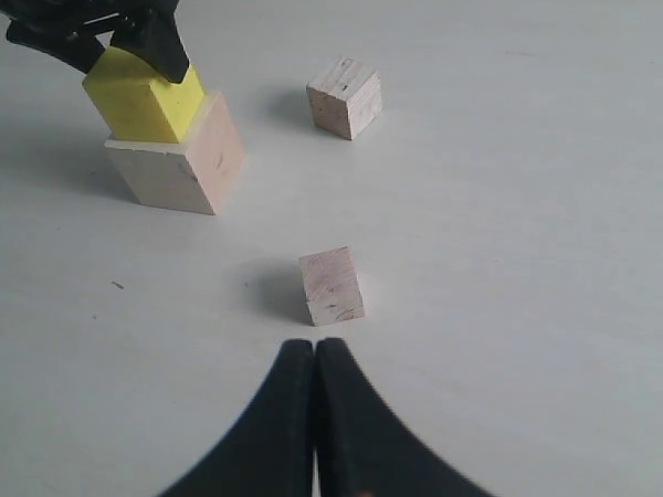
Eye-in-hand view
Query: If you subtract the horizontal image position of the small cube near (345,94) from that of the yellow cube near (138,103), measured from the left edge, is the result positive?
Result: no
Query: If this image were spun half a turn, would the gripper appear right of the yellow cube near (138,103)?
Result: no
Query: Which way in the image should the small cube near (345,94) be dragged so it ends up nearer the large pale wooden cube near (188,175), left or right?
Result: left
